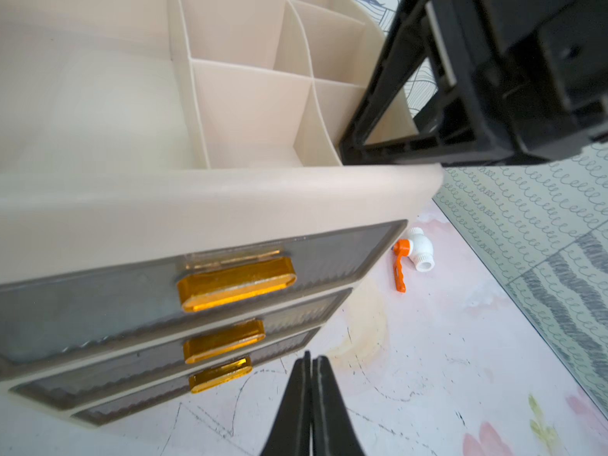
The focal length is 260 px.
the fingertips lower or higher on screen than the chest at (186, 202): lower
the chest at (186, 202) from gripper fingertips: 7.1 centimeters
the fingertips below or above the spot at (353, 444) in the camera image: above
